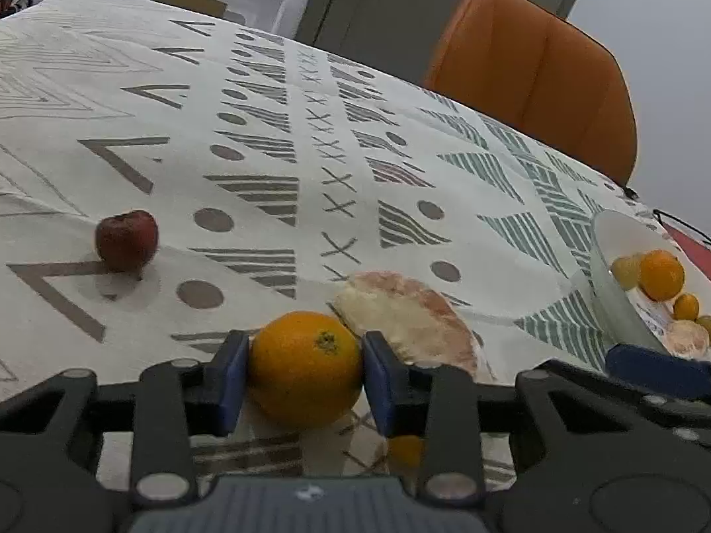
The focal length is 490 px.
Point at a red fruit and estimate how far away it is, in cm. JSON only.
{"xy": [127, 239], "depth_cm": 17.3}
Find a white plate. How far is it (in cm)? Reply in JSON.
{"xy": [637, 320], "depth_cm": 22.6}
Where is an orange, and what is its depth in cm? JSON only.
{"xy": [303, 368], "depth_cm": 13.0}
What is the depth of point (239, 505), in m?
0.06
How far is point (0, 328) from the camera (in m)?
0.14
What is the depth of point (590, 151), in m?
0.80
